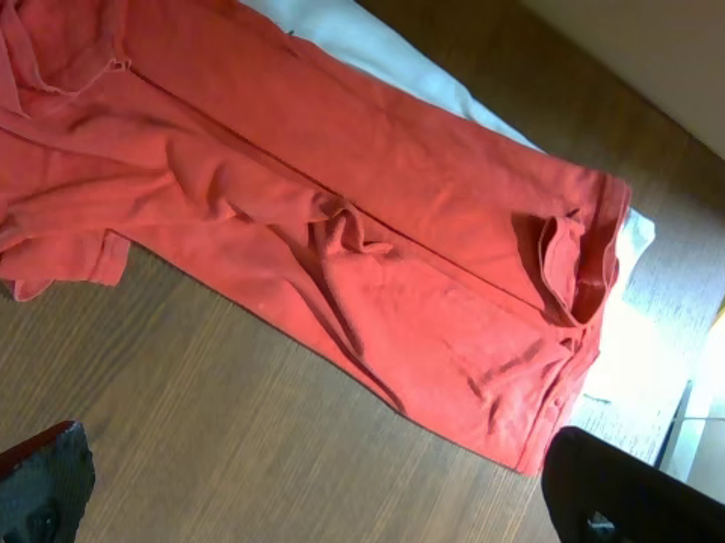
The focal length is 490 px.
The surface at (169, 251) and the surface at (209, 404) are 3.8 inches apart.
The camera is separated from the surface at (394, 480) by 13.2 inches.
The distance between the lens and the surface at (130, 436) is 11.0 inches.
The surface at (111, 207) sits 10.4 inches from the camera.
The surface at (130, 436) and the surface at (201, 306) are 3.4 inches apart.
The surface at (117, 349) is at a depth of 10.9 inches.
